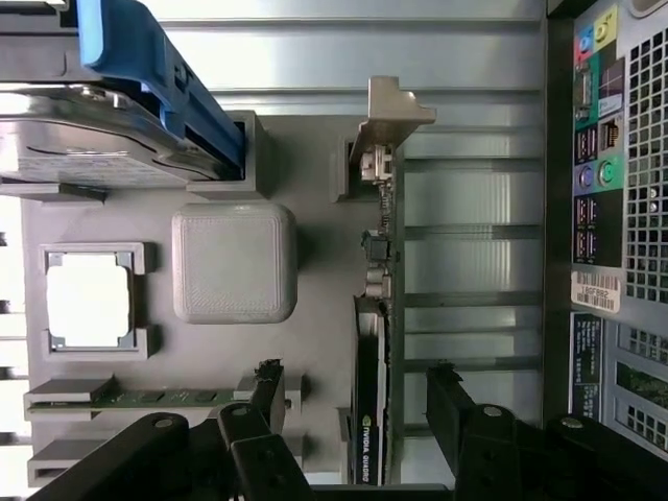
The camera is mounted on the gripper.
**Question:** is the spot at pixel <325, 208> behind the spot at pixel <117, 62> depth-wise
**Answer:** yes

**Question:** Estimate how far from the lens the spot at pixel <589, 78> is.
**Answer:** It's roughly 8.2 inches from the lens.

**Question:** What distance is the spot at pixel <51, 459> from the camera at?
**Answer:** Looks like 8.6 inches.

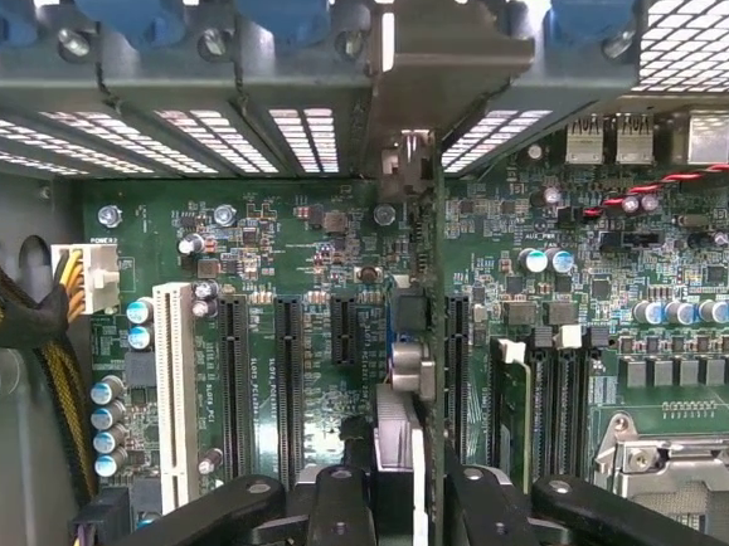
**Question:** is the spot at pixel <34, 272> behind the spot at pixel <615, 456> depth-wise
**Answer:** no

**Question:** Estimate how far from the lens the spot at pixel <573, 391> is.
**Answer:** It's roughly 7.4 inches from the lens.

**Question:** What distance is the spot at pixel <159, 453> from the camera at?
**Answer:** Looks like 7.3 inches.

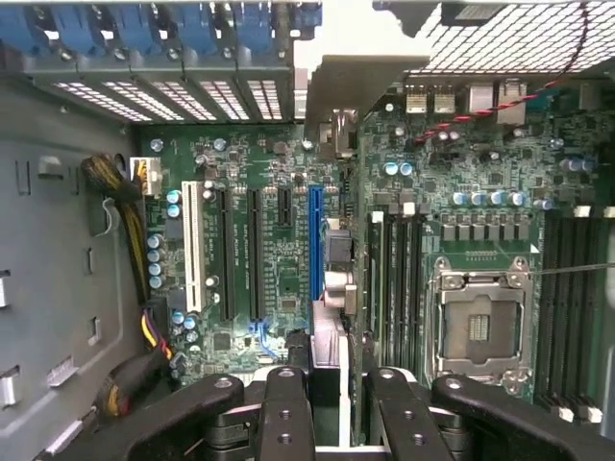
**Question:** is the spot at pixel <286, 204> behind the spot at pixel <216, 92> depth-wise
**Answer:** yes

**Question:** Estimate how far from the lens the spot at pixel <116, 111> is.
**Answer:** It's roughly 8.2 inches from the lens.

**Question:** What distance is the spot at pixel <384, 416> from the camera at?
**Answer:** Looks like 3.4 inches.

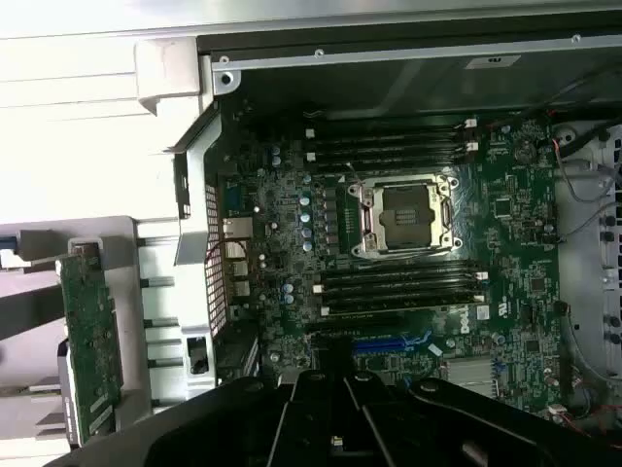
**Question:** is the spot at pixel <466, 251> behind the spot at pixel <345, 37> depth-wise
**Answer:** yes

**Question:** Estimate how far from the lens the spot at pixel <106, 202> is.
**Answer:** It's roughly 14.4 inches from the lens.

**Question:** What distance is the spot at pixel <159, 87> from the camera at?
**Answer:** Looks like 7.9 inches.

